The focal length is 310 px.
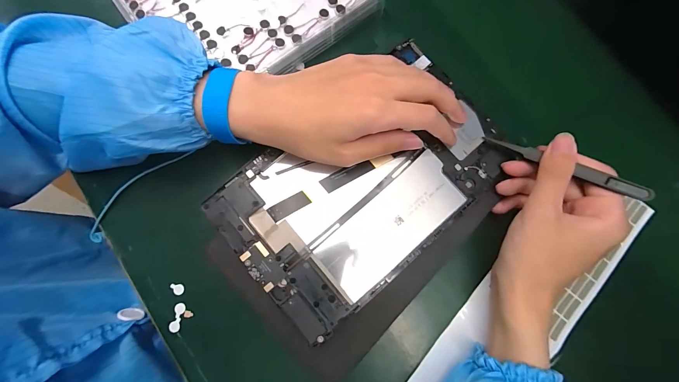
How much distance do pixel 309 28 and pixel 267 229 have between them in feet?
0.622

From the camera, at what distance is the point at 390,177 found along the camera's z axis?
0.261m

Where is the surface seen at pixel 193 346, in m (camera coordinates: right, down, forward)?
(-0.124, 0.132, 0.260)

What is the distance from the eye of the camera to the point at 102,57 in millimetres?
207

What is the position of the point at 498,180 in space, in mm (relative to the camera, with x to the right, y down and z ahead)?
(134, -9, 259)

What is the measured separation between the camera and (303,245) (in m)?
0.251

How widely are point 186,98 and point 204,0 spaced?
0.139 meters

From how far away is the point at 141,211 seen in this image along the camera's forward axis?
27.9cm

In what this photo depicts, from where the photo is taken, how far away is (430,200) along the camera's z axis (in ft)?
0.855

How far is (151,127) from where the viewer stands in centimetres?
21.7

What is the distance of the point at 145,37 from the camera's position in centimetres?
21.6

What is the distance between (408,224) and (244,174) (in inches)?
5.72

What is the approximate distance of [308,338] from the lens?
238mm

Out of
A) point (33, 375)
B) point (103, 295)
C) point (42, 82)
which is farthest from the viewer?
point (103, 295)

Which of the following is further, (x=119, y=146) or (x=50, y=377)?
(x=119, y=146)

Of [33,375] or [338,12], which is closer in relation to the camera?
[33,375]

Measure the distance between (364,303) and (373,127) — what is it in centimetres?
13.8

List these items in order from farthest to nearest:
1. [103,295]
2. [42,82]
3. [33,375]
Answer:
[103,295], [42,82], [33,375]

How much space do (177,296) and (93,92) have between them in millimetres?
171

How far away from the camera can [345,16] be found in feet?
0.956

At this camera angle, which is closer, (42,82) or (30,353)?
(30,353)

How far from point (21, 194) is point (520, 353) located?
1.420 ft

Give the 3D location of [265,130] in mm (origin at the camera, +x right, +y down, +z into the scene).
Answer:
(-55, -45, 228)
